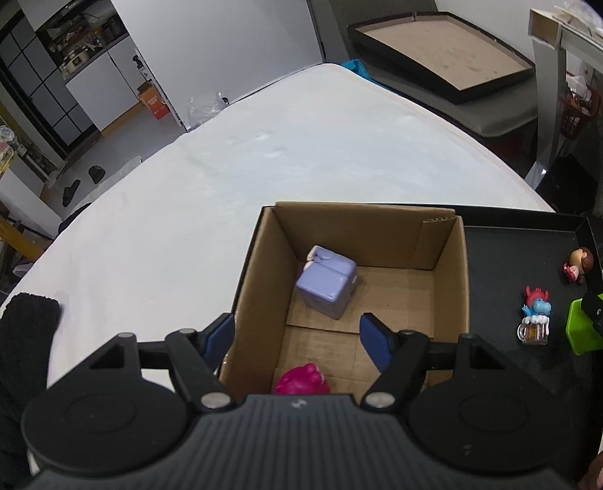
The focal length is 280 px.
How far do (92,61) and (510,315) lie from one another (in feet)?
9.279

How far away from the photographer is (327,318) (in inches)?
10.02

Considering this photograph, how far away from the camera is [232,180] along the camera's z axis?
417 millimetres

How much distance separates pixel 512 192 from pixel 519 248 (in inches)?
3.27

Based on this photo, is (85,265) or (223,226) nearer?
(223,226)

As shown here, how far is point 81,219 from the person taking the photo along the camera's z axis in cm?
52.1

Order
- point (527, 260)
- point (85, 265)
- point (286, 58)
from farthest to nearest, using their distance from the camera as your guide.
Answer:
point (286, 58)
point (85, 265)
point (527, 260)

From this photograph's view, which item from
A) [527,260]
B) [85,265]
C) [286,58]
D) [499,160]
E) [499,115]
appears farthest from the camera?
[286,58]

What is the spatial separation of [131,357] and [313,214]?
0.174 meters

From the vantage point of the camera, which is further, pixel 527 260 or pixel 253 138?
pixel 253 138

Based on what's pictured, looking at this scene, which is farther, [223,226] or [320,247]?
[223,226]

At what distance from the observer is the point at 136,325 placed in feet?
1.071

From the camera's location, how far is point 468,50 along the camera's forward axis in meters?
0.470

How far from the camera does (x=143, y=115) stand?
192.5 centimetres

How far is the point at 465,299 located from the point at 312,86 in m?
0.508

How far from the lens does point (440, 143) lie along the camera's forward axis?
0.340 meters

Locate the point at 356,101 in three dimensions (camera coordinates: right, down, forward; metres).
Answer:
(0.104, -0.264, 0.436)

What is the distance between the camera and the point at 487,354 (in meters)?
0.073

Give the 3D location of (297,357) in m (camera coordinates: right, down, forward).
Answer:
(0.000, 0.099, 0.248)

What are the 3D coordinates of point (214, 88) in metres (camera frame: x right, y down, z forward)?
(-0.437, -0.856, 1.254)

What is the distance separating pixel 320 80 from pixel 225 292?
1.528ft

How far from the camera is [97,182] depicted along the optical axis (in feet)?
5.140

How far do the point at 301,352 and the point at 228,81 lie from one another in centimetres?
146.2
